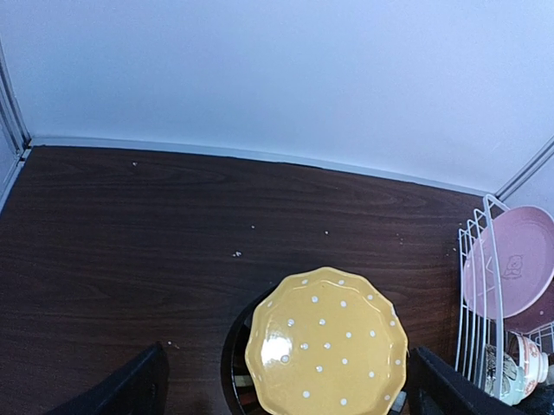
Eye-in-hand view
Which has the larger distance to the camera, the spot at (83, 193) or the spot at (483, 244)?
Answer: the spot at (483, 244)
Along the viewing direction, how far away is the spot at (288, 68)?
Answer: ~381 mm
Less than 170 mm from the camera: is that where the spot at (316, 15) is?
Answer: no
Do you think the spot at (433, 63) or the spot at (190, 271) is closer to the camera?
Answer: the spot at (190, 271)
The spot at (299, 295) is how far from the camera?
Answer: ~322 mm
